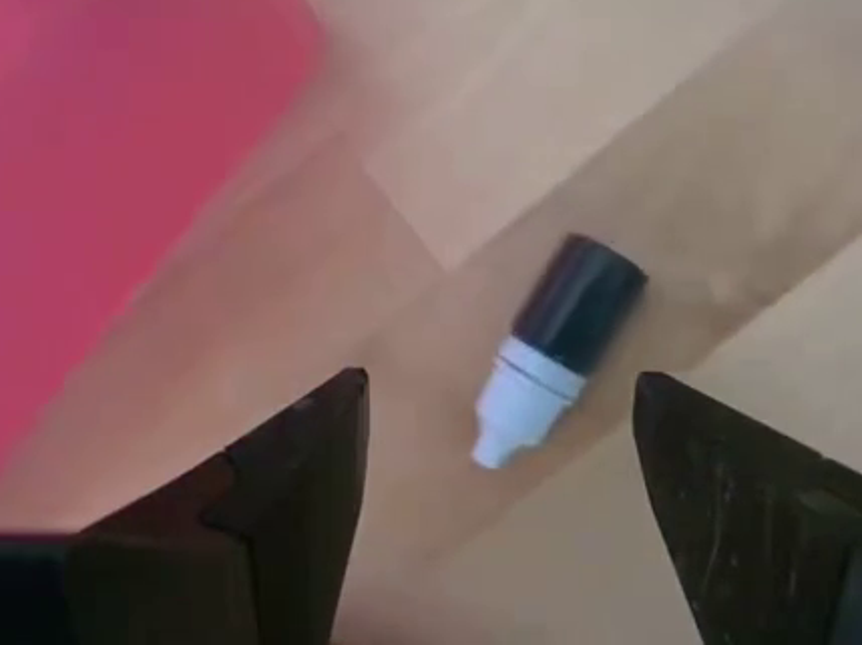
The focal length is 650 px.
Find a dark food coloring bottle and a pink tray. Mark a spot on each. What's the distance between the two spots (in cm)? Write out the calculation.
Dark food coloring bottle: pixel (567, 336), depth: about 12.8 cm
Pink tray: pixel (31, 185), depth: about 19.1 cm
Gap in the image plane: about 15.1 cm
Depth gap = 19.1 - 12.8 = 6.3 cm
Total distance = sqrt(gap in the image plane^2 + depth gap^2) = sqrt(15.1^2 + 6.3^2) = 16.4 cm
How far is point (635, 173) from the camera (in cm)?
14.2
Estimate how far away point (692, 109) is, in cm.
14.0
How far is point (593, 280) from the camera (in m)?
0.127
